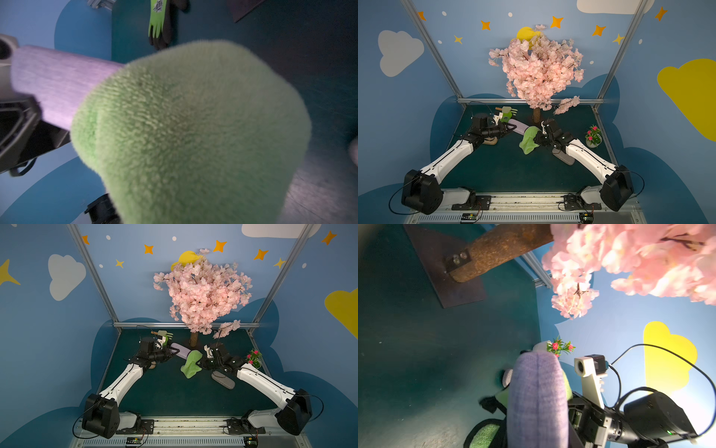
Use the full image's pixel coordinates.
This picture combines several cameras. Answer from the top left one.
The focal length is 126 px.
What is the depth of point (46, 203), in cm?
56.1
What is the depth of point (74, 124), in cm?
6.2
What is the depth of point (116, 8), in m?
0.615
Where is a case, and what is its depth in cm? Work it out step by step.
Pixel: (57, 81)
Opposite edges: (55, 125), (70, 53)
Apparent size = sqrt((70 - 55)^2 + (125 - 53)^2) = 74 px
Actual size: about 4.8 cm
Depth = focal length * actual size / apparent size = 126 * 4.8 / 74 = 8.2 cm
